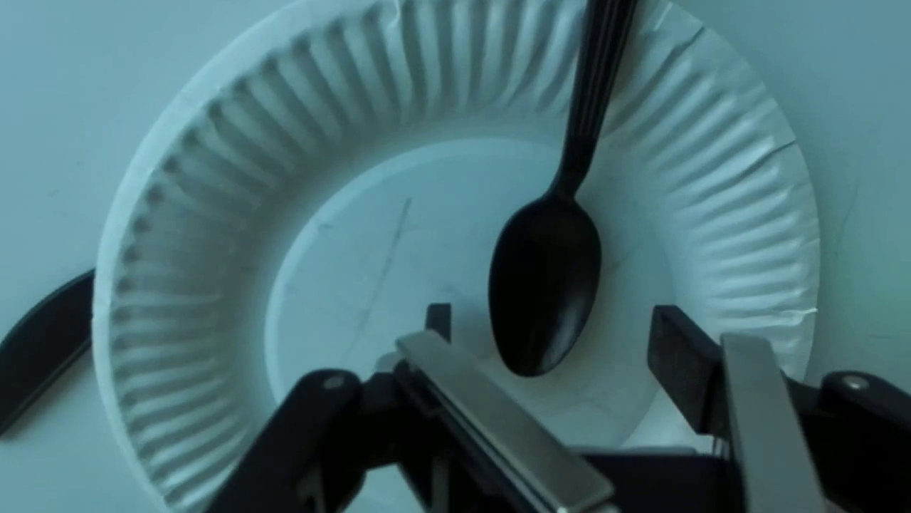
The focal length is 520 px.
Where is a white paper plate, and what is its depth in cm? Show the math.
Location: (346, 154)
Endpoints: (97, 276), (809, 183)
Span in pixels = √((809 − 97)² + (276 − 183)²) = 718 px
Real span ≈ 20.7 cm
Distance = focal length × real span / span in pixels = 520 × 20.7 / 718 = 15.0 cm
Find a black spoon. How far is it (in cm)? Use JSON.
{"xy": [545, 268], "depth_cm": 16.0}
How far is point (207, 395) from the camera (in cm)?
16.3
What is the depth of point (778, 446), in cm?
8.8
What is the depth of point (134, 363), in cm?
15.0
